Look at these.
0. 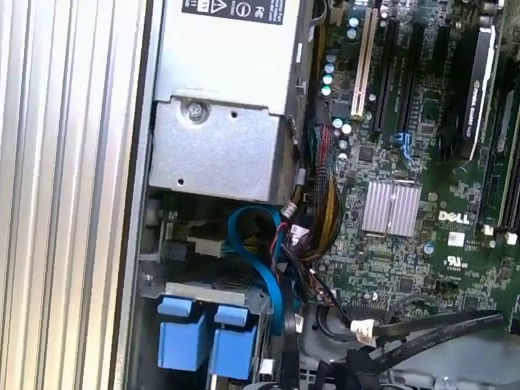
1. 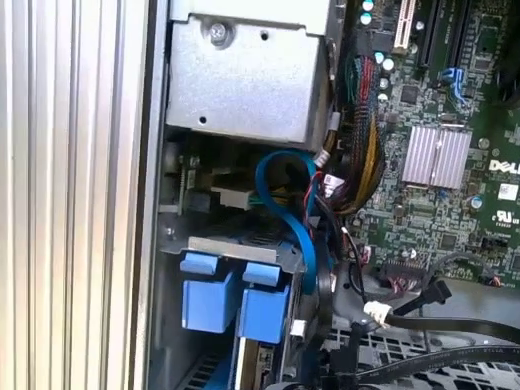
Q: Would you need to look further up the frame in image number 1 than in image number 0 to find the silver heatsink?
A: yes
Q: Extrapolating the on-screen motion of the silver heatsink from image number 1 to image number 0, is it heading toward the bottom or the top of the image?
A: the bottom
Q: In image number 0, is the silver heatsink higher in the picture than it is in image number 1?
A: no
